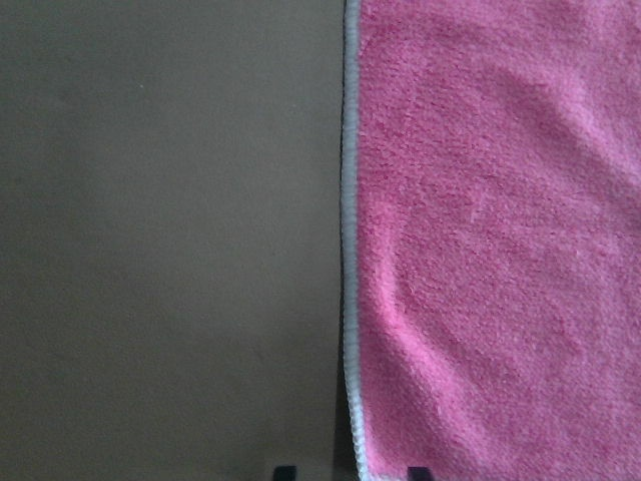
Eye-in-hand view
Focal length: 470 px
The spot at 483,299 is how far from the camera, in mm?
185

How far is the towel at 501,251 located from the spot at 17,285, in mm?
182

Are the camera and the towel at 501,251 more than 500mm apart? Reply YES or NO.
NO.

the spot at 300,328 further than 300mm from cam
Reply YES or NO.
NO.

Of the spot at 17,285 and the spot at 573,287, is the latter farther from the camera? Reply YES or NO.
YES.

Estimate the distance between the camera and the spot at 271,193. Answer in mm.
181

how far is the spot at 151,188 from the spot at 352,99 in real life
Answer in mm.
86

